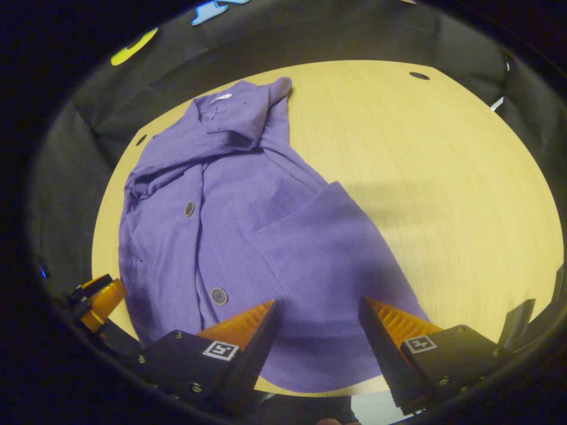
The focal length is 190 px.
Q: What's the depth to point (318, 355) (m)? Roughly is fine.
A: 0.11 metres
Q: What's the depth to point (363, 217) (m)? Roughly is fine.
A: 0.15 metres
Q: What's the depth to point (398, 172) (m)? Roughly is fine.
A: 0.17 metres
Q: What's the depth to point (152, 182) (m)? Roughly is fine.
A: 0.26 metres
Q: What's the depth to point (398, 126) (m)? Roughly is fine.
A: 0.20 metres
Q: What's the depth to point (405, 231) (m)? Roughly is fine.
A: 0.14 metres
